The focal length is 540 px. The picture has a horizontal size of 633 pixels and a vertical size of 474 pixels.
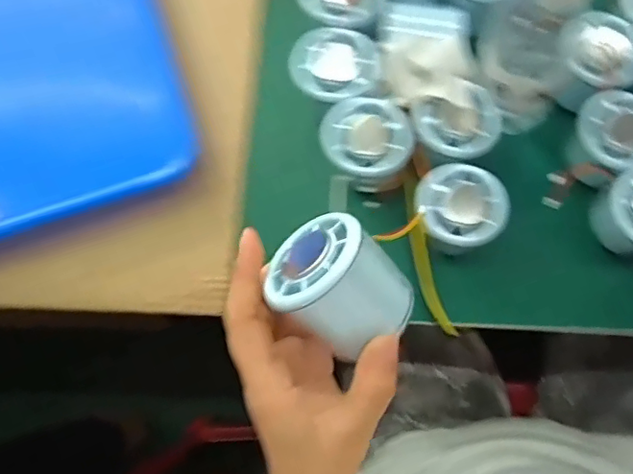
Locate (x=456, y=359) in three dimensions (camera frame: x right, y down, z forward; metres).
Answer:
(0.165, 0.142, 0.610)

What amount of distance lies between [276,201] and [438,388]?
282 mm

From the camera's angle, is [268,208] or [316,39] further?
[268,208]

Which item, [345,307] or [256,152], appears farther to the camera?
[256,152]

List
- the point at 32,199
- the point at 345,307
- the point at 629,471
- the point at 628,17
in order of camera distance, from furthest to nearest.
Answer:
1. the point at 32,199
2. the point at 629,471
3. the point at 628,17
4. the point at 345,307

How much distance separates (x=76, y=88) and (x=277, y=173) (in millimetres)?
304

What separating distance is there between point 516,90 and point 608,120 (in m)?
0.074

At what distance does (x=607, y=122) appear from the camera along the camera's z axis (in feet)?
1.183

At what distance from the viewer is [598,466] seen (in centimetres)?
45.3

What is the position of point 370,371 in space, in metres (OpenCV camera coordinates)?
(0.028, 0.067, 0.267)

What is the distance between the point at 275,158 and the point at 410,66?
132 mm

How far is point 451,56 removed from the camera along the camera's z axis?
1.248ft

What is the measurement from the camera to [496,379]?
61.2cm

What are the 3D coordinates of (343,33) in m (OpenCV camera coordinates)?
(0.022, -0.146, 0.397)

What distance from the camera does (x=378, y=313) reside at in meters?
0.278

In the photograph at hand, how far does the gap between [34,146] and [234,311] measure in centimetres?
42.1

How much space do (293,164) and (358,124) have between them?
80 millimetres

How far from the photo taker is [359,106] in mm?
388

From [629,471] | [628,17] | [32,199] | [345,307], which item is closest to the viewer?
[345,307]

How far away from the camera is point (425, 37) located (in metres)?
0.389

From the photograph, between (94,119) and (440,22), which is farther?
(94,119)

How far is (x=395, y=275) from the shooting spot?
27.8 cm

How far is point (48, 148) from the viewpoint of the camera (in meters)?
0.613
